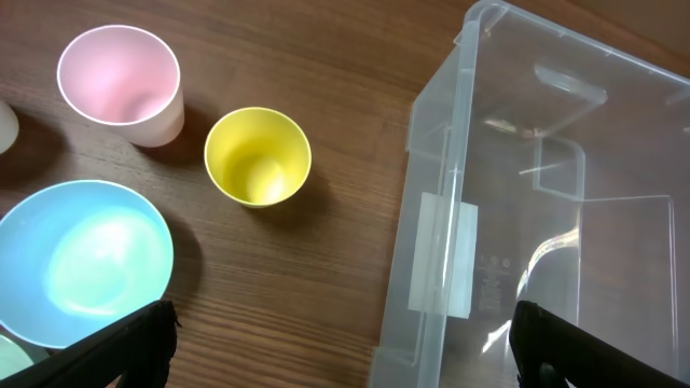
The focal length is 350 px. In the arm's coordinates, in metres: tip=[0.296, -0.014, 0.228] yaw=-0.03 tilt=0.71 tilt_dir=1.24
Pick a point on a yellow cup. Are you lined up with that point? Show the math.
Yellow cup: at (257, 151)
Spot straight below the gripper: (279, 283)
Error right in the picture ≈ -0.028 m
Error up in the picture ≈ 0.120 m
Picture right, in the arm's axes = (cos(yaw), sin(yaw)) = (cos(-0.03), sin(-0.03)) = (1.000, -0.030)
Picture up, in the arm's axes = (-sin(yaw), cos(yaw)) = (0.030, 1.000)
Move = error right · picture right + error up · picture up = -0.028 · (1.000, -0.030) + 0.120 · (0.030, 1.000) = (-0.024, 0.121) m
Target = tip + move = (0.296, -0.014) + (-0.024, 0.121) = (0.272, 0.107) m
Length of the move = √((-0.024)² + 0.121²) = 0.123 m
Lined up (within 0.02 m)? 0.123 ≥ 0.02, so no
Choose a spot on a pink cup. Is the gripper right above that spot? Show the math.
Pink cup: at (119, 68)
Spot straight below the gripper: (279, 283)
Error right in the picture ≈ -0.140 m
Error up in the picture ≈ 0.170 m
Picture right, in the arm's axes = (cos(yaw), sin(yaw)) = (cos(-0.03), sin(-0.03)) = (1.000, -0.030)
Picture up, in the arm's axes = (-sin(yaw), cos(yaw)) = (0.030, 1.000)
Move = error right · picture right + error up · picture up = -0.140 · (1.000, -0.030) + 0.170 · (0.030, 1.000) = (-0.135, 0.174) m
Target = tip + move = (0.296, -0.014) + (-0.135, 0.174) = (0.161, 0.160) m
Length of the move = √((-0.135)² + 0.174²) = 0.220 m
Lined up (within 0.02 m)? 0.220 ≥ 0.02, so no
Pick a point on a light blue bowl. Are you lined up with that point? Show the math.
Light blue bowl: at (87, 241)
Spot straight below the gripper: (279, 283)
Error right in the picture ≈ -0.159 m
Error up in the picture ≈ 0.032 m
Picture right, in the arm's axes = (cos(yaw), sin(yaw)) = (cos(-0.03), sin(-0.03)) = (1.000, -0.030)
Picture up, in the arm's axes = (-sin(yaw), cos(yaw)) = (0.030, 1.000)
Move = error right · picture right + error up · picture up = -0.159 · (1.000, -0.030) + 0.032 · (0.030, 1.000) = (-0.158, 0.037) m
Target = tip + move = (0.296, -0.014) + (-0.158, 0.037) = (0.138, 0.023) m
Length of the move = √((-0.158)² + 0.037²) = 0.162 m
Lined up (within 0.02 m)? 0.162 ≥ 0.02, so no
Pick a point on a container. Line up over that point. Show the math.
Container: at (544, 209)
Spot straight below the gripper: (279, 283)
Error right in the picture ≈ 0.309 m
Error up in the picture ≈ 0.085 m
Picture right, in the arm's axes = (cos(yaw), sin(yaw)) = (cos(-0.03), sin(-0.03)) = (1.000, -0.030)
Picture up, in the arm's axes = (-sin(yaw), cos(yaw)) = (0.030, 1.000)
Move = error right · picture right + error up · picture up = 0.309 · (1.000, -0.030) + 0.085 · (0.030, 1.000) = (0.312, 0.076) m
Target = tip + move = (0.296, -0.014) + (0.312, 0.076) = (0.608, 0.062) m
Length of the move = √(0.312² + 0.076²) = 0.321 m
Lined up to begin with (within 0.02 m)? 0.321 ≥ 0.02, so no
